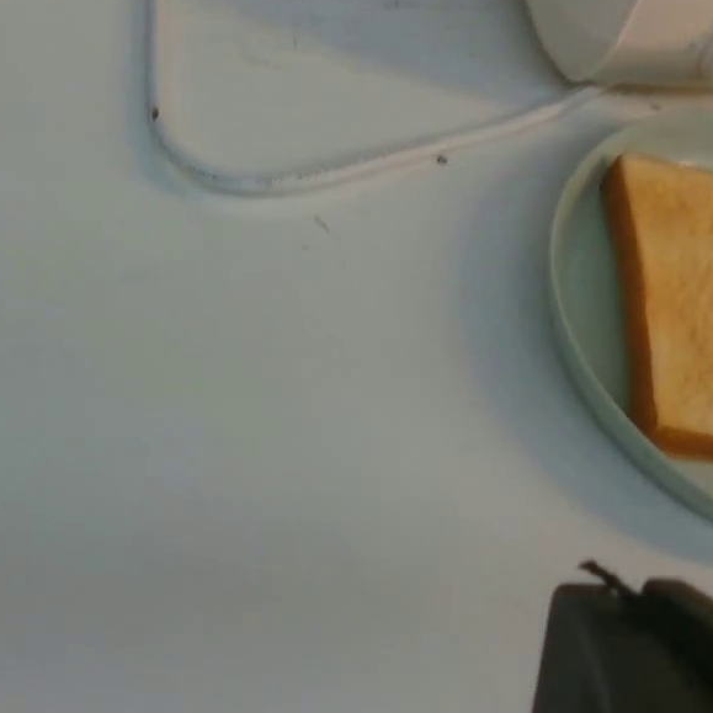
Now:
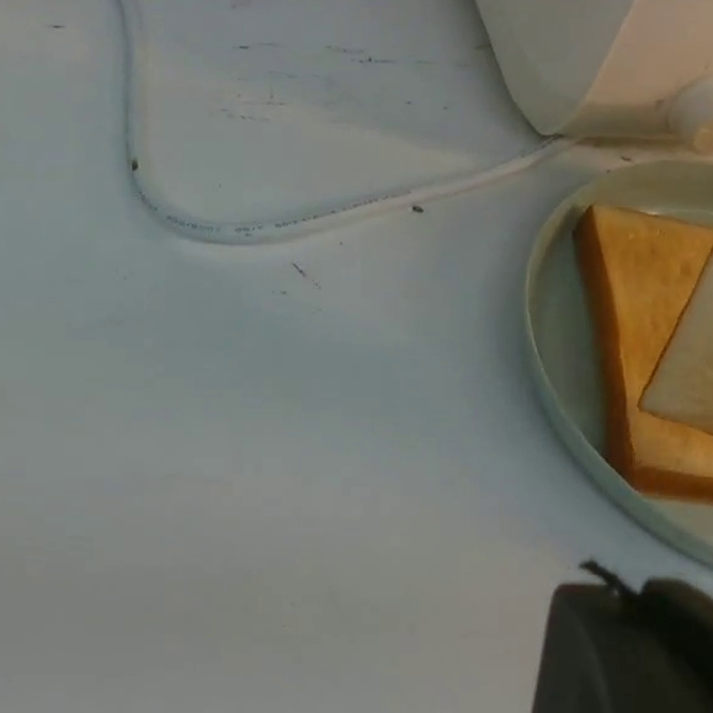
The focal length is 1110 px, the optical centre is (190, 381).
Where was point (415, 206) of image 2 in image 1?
[440, 156]
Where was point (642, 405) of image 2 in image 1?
[665, 365]
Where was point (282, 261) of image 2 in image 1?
[303, 213]
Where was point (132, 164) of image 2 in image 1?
[152, 112]
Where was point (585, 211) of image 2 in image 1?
[613, 161]
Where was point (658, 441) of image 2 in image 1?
[682, 400]
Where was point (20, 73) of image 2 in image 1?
[38, 17]
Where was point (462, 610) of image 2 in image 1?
[480, 568]
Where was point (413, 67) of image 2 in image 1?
[441, 11]
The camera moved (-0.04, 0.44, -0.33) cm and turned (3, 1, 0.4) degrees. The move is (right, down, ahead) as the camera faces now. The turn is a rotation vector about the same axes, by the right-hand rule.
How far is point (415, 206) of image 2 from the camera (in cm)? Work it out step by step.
In image 1: (440, 156)
Lens distortion: small
With the camera's turn undone = (440, 156) rotated by (-3, -1, -0.4) degrees = (416, 215)
Parallax in y = 215 - 206 = 9 px, too small to triangulate
Estimated depth ~ 44.5 cm
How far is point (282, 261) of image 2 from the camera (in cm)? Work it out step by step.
In image 1: (303, 213)
Lens distortion: small
With the camera's turn undone = (303, 213) rotated by (-3, -1, -0.4) degrees = (282, 272)
Parallax in y = 272 - 261 = 11 px
Pixels from centre = 272 - 381 = -109 px
Depth = (focal length * move down - pixels from centre * move ahead) / parallax = (1110 * 0.44 - (-109) * (-0.33)) / 11 = (488.4 - 35.97) / 11 = 452.43 / 11 = 41.1 cm
